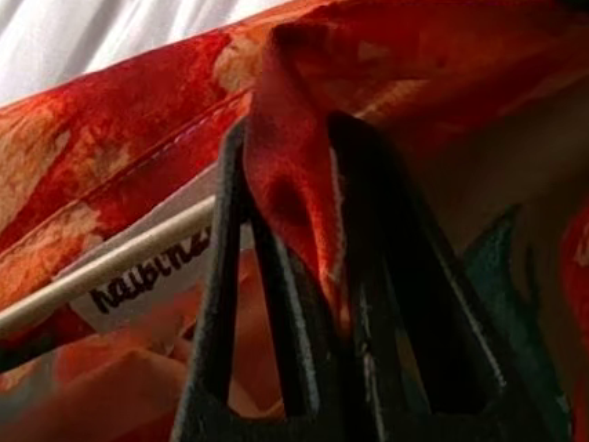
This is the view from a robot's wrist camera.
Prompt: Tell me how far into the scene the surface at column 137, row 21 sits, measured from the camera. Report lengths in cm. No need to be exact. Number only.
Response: 42

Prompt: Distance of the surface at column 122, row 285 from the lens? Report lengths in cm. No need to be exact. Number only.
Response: 15

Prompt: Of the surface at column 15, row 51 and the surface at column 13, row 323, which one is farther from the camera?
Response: surface at column 15, row 51

